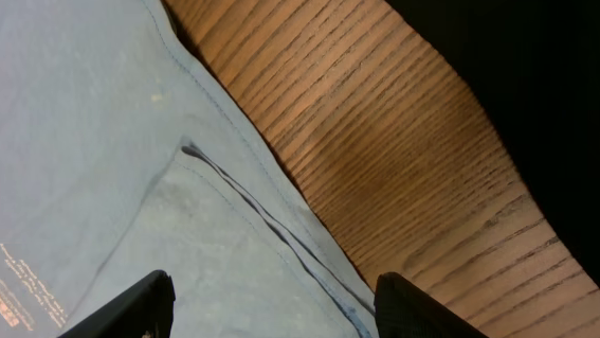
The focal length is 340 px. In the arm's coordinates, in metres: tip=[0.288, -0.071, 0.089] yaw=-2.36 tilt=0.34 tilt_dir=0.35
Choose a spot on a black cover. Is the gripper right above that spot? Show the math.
Black cover: at (520, 28)
Going straight down, the gripper lands at: (330, 180)
Error right in the picture ~ 0.073 m
Error up in the picture ~ 0.074 m
Picture right, in the arm's axes = (cos(yaw), sin(yaw)) = (cos(-2.36), sin(-2.36)) = (-0.710, -0.704)
Picture up, in the arm's axes = (-sin(yaw), cos(yaw)) = (0.704, -0.710)
Move = error right * picture right + error up * picture up = 0.073 * (-0.710, -0.704) + 0.074 * (0.704, -0.710) = (0.000, -0.104) m
Target = tip + move = (0.288, -0.071) + (0.000, -0.104) = (0.288, -0.175) m
Length of the move = sqrt(0.000**2 + (-0.104)**2) = 0.104 m
Lined up (within 0.02 m)? 0.104 >= 0.02, so no
